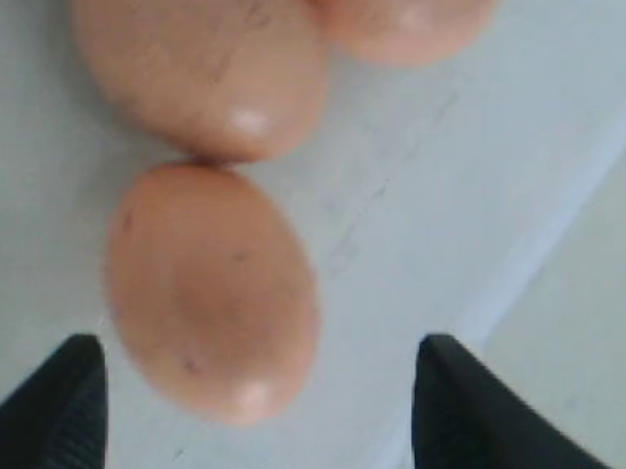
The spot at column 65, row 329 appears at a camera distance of 188 millimetres.
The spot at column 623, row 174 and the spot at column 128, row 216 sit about 168 millimetres from each other.
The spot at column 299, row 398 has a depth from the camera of 218 millimetres.
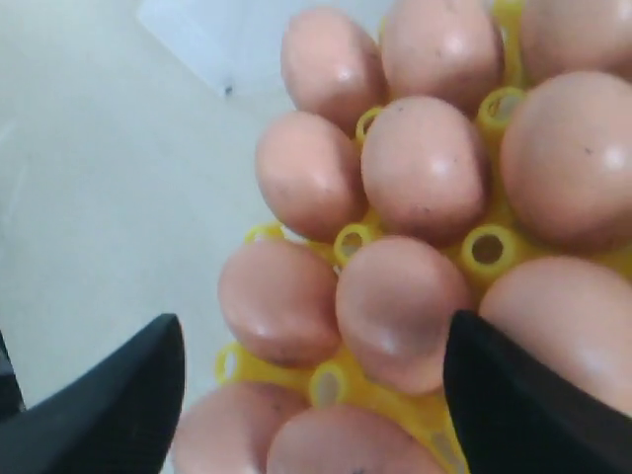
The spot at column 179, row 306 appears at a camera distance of 287 millimetres.
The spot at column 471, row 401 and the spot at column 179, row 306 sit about 216 millimetres from each other.
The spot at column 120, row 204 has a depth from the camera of 352 millimetres.
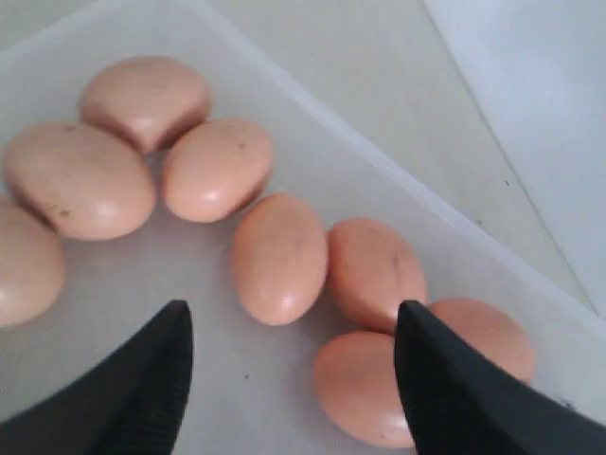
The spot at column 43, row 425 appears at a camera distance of 66 millimetres.
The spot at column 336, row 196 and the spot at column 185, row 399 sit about 171 millimetres from each other.
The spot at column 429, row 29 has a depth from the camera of 364 millimetres.
